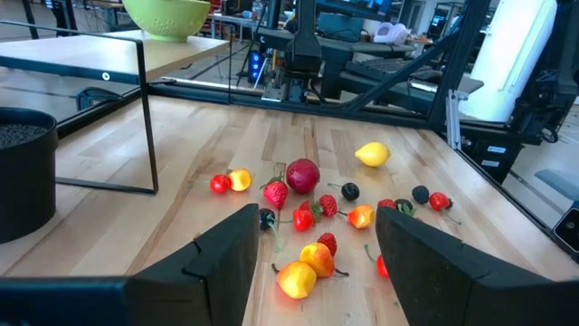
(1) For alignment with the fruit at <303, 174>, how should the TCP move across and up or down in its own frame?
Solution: 0.2 inches right, then 3.7 inches down
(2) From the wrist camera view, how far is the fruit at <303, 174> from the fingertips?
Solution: Approximately 11.6 inches
